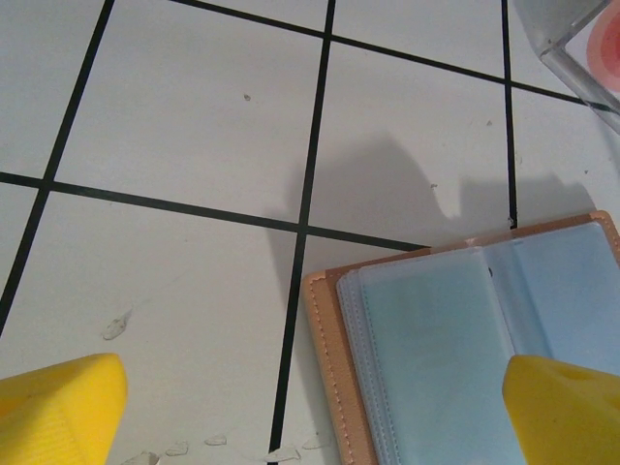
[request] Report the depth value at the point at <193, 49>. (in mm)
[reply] 171
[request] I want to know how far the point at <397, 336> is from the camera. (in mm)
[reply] 148
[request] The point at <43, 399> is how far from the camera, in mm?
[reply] 69
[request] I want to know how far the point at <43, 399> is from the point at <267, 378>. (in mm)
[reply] 83
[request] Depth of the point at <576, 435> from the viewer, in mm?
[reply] 70
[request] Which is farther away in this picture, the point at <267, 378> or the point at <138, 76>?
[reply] point at <138, 76>
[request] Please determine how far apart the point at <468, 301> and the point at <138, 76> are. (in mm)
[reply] 170
